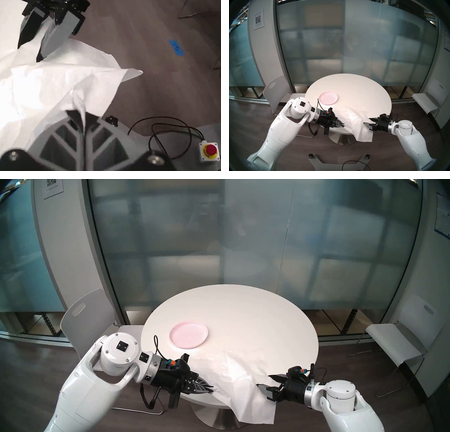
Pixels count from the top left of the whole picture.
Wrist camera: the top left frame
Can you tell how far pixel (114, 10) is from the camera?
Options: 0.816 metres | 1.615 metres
1.615 metres
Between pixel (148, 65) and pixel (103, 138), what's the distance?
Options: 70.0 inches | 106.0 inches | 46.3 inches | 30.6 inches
46.3 inches
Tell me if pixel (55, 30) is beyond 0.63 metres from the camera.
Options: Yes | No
No
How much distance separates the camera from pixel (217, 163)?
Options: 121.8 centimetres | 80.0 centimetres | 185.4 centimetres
80.0 centimetres
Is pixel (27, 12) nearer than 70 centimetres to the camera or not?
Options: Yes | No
Yes
